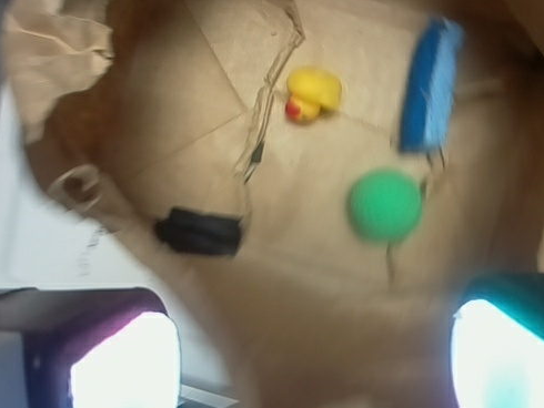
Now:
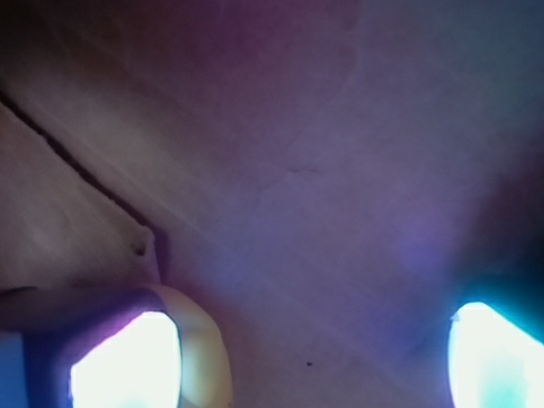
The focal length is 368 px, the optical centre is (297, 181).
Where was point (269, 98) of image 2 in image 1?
out of view
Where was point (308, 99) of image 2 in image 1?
out of view
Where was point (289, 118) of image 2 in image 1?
out of view
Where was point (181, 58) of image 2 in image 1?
out of view
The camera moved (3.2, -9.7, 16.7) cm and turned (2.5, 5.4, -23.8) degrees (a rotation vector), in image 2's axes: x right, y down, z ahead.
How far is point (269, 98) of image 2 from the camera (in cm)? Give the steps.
In image 1: out of view, so can't triangulate
Estimated depth ≈ 4.7 cm
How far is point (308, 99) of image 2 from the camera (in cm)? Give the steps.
In image 1: out of view, so can't triangulate
Estimated depth ≈ 4.6 cm
